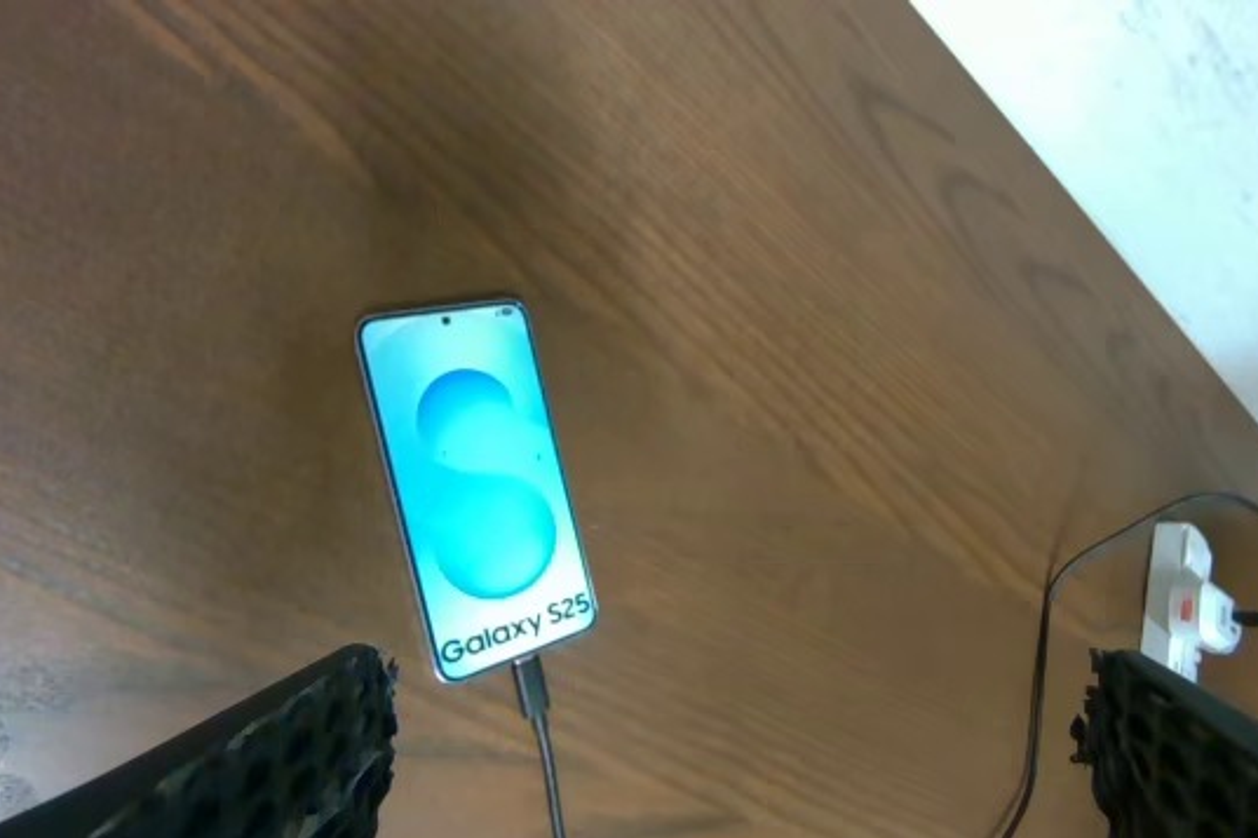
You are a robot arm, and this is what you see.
> If this were one lens of a stereo pair, which would show the smaller disparity between left and right images: the white plug block at <1191, 625> or the phone?
the white plug block
> With equal real widths, which would appear wider in the image: the phone or the white plug block at <1191, 625>?
the phone
> If you scanned the image starting at its left edge, which would you reach last, the phone or the white plug block at <1191, 625>?
the white plug block
> To separate the phone from the white plug block at <1191, 625> by inserting the gripper between them, on which side of the white plug block at <1191, 625> does it enter in the image, right or left?
left
